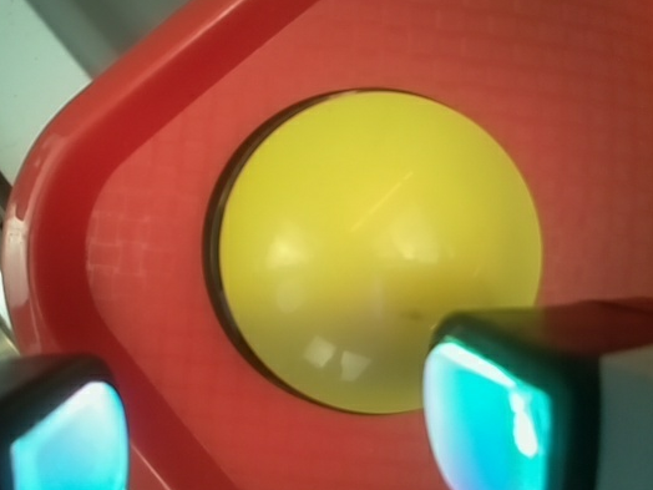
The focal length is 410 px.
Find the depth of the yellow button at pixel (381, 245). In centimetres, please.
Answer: Approximately 8.4 centimetres
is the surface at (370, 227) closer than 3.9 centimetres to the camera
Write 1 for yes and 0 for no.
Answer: 0
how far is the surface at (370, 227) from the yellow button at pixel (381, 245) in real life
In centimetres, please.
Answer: Approximately 0.4 centimetres
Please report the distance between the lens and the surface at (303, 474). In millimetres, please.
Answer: Approximately 119 millimetres
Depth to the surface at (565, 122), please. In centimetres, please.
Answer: Approximately 12.5 centimetres
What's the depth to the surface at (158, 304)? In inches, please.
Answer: Approximately 4.5 inches
